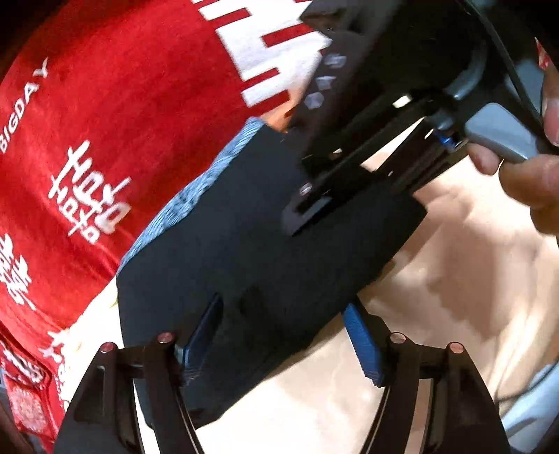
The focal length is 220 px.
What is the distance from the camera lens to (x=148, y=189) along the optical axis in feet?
0.780

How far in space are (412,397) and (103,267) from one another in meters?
0.416

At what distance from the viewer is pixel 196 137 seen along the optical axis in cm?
22.8

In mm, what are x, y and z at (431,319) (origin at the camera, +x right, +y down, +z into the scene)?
(114, 64, 126)

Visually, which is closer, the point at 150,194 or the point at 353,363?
the point at 353,363

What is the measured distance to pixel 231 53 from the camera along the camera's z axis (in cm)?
17.7

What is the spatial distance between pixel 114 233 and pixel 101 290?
5.76 inches

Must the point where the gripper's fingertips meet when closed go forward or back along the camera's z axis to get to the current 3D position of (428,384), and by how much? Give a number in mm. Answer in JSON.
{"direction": "back", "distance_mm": 29}

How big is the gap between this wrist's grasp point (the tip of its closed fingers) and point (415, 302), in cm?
10.4

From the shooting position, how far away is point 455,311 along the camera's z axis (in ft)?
0.393

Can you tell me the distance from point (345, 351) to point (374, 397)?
4.6 cm

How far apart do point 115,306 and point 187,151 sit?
29.6 cm

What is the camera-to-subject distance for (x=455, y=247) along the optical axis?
0.452ft

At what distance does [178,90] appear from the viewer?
182mm

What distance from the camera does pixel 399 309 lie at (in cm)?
13.8

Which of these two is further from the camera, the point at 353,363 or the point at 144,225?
the point at 144,225

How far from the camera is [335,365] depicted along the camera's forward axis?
137 mm

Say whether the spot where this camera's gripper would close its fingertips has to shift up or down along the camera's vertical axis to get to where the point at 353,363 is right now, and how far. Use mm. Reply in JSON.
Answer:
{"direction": "down", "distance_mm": 60}

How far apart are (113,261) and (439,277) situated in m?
0.428

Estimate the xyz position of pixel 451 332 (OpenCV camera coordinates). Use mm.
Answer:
(131, 75, 114)

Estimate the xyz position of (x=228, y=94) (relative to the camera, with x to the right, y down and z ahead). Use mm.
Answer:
(-64, -169, 211)

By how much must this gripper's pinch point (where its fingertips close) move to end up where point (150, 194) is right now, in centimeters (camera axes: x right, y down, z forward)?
(-17.4, -8.9, 11.3)

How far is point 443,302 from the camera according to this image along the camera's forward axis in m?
0.126

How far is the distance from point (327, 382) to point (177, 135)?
0.963 ft
